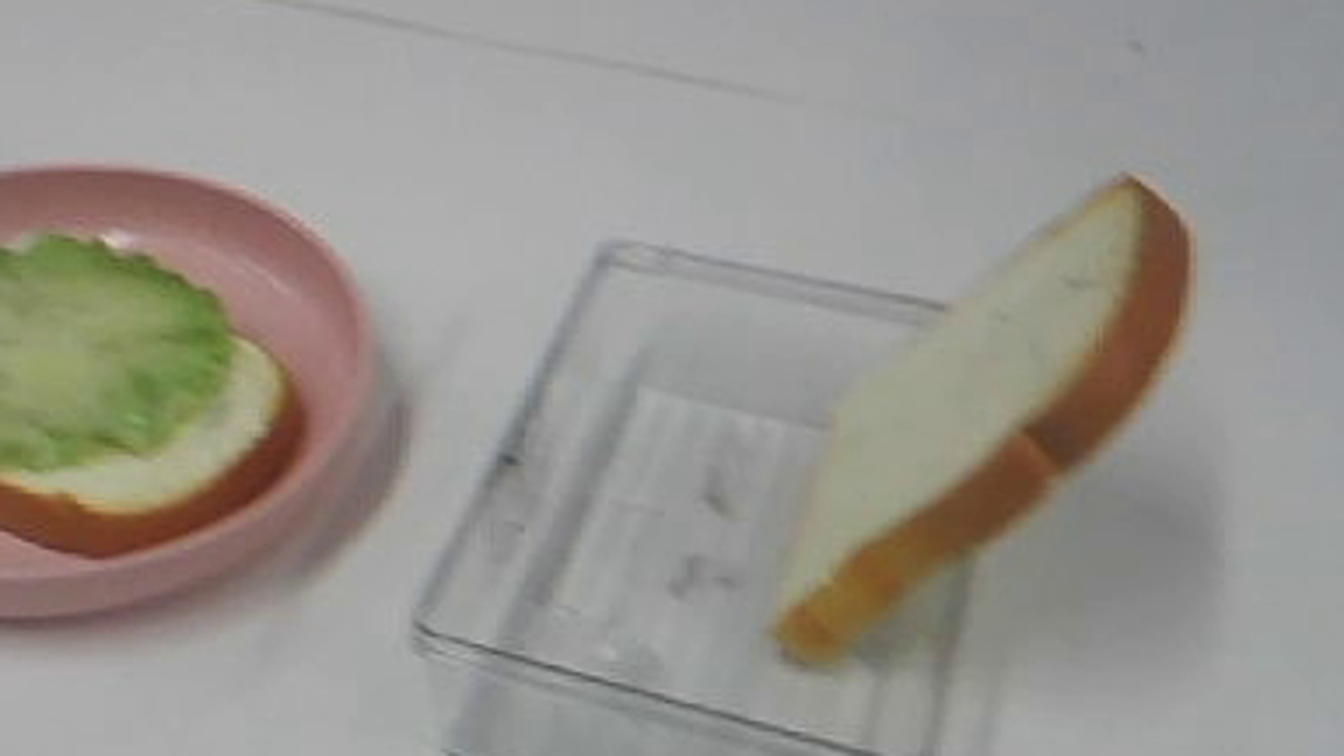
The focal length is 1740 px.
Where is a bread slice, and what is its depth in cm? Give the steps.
Position in the image: (1009, 390)
Edge pixels: (780, 584), (1189, 238)
Span in pixels = sqrt((1189 - 780)^2 + (584 - 238)^2) = 536 px
Real span ≈ 13.8 cm
Depth = focal length * real span / span in pixels = 1740 * 13.8 / 536 = 44.8 cm
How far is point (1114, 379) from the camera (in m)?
0.414
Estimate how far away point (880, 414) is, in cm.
51.8
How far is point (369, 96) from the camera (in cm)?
71.5
